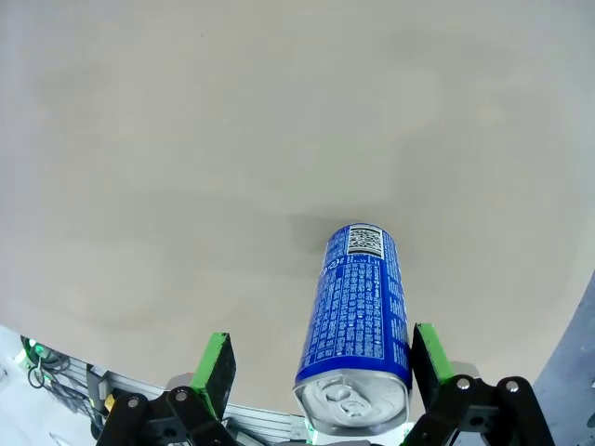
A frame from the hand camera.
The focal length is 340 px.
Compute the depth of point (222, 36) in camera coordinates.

Approximately 17.6cm.

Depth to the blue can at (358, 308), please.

I'd say 12.3cm.

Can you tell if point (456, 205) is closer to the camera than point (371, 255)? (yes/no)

No

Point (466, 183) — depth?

Maybe 19.4cm.

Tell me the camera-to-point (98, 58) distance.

Somewhere near 18.9cm.

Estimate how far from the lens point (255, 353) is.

Approximately 28.9cm.

